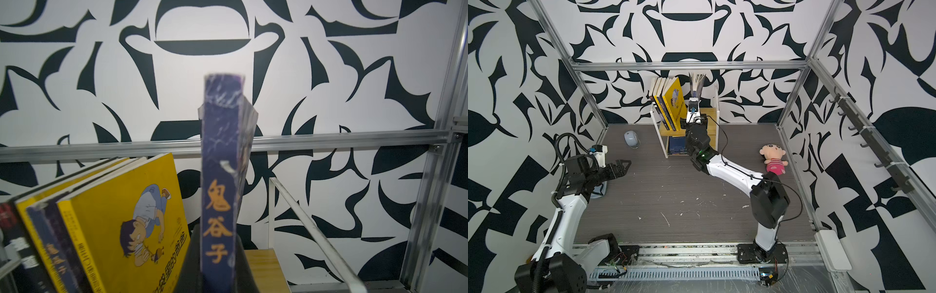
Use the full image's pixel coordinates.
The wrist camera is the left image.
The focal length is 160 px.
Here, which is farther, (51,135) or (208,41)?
(51,135)

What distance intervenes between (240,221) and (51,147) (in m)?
0.51

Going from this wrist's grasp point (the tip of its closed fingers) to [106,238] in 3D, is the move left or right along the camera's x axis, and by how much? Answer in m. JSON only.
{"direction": "left", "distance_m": 0.113}

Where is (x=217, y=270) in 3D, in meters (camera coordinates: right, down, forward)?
(-0.002, 0.043, 0.061)

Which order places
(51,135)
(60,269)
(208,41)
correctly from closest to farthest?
(60,269) < (208,41) < (51,135)

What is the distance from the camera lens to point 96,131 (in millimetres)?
407

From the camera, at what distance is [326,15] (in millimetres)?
369

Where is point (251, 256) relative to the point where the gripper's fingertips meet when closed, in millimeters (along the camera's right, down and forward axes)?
(58, 153, 236)

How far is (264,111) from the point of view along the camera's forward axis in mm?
412

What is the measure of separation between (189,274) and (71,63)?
50.9 centimetres

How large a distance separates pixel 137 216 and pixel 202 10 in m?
0.40

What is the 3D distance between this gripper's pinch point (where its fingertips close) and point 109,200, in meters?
0.14

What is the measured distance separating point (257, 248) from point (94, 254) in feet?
1.47

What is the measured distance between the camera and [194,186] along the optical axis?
17.80 inches

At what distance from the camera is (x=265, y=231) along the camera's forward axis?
0.48m

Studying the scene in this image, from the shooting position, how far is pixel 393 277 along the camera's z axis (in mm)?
514

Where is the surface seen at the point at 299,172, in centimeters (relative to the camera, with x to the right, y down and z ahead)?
(20.8, 6.4, 45.3)

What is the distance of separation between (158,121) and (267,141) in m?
0.27

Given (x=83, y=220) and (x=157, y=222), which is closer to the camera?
(x=83, y=220)

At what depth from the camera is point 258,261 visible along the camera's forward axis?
1.038ft

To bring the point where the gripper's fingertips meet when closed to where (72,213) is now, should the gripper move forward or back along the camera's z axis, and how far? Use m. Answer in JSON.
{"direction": "forward", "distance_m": 0.045}

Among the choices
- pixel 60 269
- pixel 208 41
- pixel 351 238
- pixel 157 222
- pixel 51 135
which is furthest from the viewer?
pixel 351 238

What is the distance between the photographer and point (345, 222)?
485 mm

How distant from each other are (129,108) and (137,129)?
0.05m

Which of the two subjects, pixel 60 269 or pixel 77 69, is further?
pixel 77 69

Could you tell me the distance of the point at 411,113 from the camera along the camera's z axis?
16.67 inches

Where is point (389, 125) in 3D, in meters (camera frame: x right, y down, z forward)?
(0.432, -0.056, 0.428)
